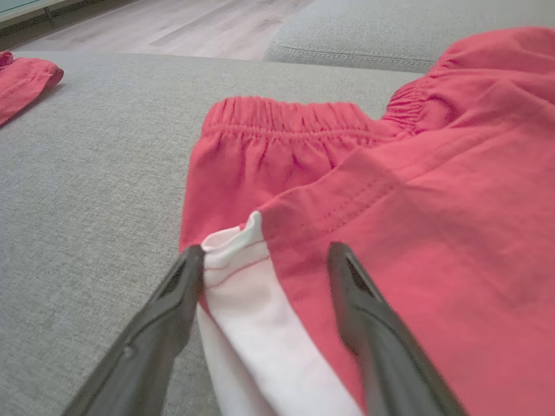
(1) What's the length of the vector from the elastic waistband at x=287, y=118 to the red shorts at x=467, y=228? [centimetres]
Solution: About 8.3 cm
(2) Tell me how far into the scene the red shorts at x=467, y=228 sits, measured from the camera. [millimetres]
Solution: About 119 mm
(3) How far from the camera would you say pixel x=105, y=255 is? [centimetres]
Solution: About 13.6 cm
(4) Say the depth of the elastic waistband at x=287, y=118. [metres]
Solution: About 0.148 m
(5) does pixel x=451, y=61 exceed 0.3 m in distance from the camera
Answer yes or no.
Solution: No
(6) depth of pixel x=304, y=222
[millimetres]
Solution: About 119 mm
